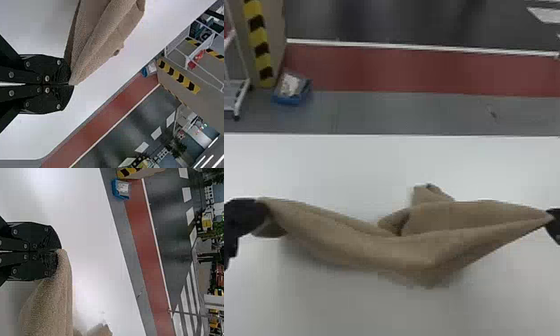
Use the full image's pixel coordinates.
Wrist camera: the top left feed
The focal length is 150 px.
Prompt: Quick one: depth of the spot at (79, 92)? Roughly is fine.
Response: 52 centimeters

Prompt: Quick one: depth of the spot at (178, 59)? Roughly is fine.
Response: 227 centimeters

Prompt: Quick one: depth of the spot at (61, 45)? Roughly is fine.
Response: 37 centimeters

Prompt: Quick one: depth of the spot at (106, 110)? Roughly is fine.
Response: 251 centimeters

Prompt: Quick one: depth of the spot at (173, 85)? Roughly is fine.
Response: 253 centimeters

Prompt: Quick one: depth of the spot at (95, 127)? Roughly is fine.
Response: 265 centimeters

